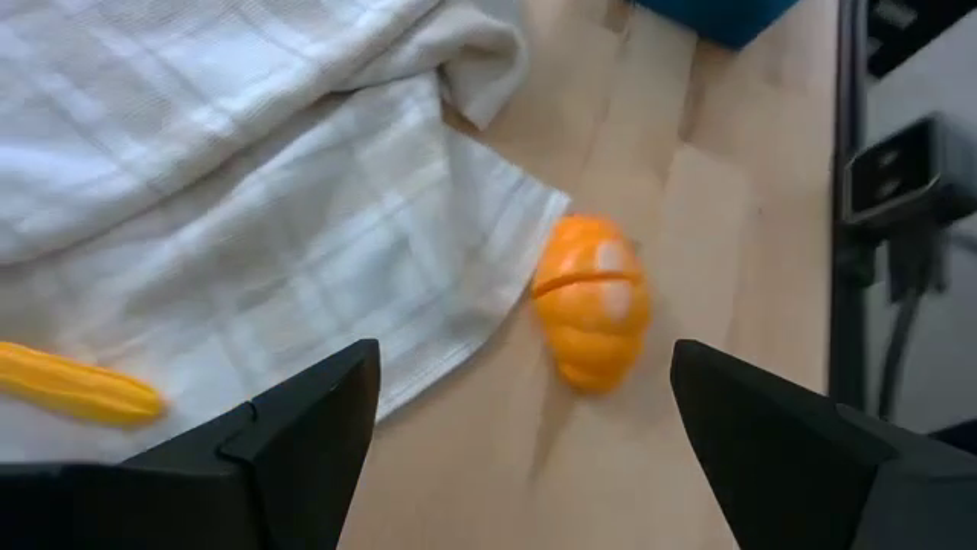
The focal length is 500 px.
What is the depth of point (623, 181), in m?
0.244
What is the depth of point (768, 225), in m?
0.255
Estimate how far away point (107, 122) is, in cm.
17.8
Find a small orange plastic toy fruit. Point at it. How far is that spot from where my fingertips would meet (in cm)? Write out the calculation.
Where the fingertips would meet: at (537, 366), depth ≈ 11.0 cm
Small orange plastic toy fruit: at (591, 298), depth ≈ 18.2 cm
Ahead = object depth - fingertip depth = 18.2 - 11.0 = 7.2 cm
Right of the fingertips ≈ 2.7 cm
Down from the fingertips ≈ -1.2 cm
Straight-line distance = √(ahead² + right² + down²) = √(7.2² + 2.7² + (-1.2)²) = 7.8 cm
